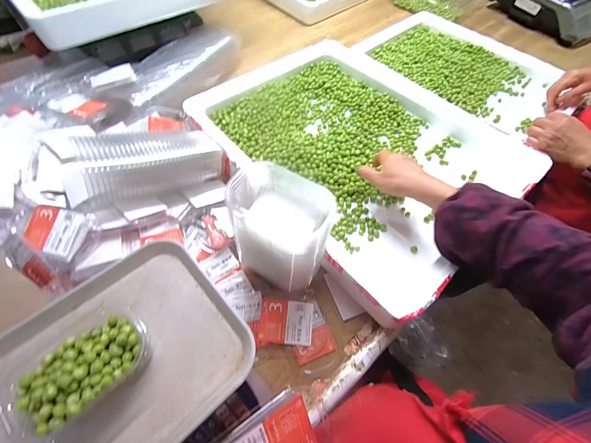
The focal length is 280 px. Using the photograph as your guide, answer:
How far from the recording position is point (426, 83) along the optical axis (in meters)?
0.709

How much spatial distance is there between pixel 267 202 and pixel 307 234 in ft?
0.220

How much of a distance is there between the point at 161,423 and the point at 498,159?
26.86 inches

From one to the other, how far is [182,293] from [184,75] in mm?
503

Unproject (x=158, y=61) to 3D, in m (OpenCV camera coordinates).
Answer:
(-0.305, -0.356, 0.612)

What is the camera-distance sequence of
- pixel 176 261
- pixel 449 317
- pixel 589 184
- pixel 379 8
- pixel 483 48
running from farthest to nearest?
pixel 449 317, pixel 379 8, pixel 483 48, pixel 589 184, pixel 176 261

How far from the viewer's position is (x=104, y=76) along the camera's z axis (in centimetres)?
56.3

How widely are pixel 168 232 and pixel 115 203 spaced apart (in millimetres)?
89

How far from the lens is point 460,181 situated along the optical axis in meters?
0.547

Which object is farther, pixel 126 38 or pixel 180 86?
pixel 126 38

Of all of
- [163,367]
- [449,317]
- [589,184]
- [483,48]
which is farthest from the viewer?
[449,317]

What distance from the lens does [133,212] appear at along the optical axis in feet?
1.407

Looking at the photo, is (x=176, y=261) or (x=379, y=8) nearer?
(x=176, y=261)

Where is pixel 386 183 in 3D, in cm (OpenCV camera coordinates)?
(14.1, -5.9, 42.6)

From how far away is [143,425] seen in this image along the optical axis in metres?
0.282

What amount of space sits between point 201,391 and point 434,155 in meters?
0.582

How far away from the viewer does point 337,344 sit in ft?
1.385

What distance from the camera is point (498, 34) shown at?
994mm

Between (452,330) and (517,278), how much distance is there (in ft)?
3.294

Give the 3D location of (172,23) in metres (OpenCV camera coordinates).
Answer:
(-0.321, -0.515, 0.716)

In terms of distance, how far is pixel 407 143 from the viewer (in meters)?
0.586

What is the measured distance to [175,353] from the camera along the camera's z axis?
1.048 feet

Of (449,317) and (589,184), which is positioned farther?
(449,317)
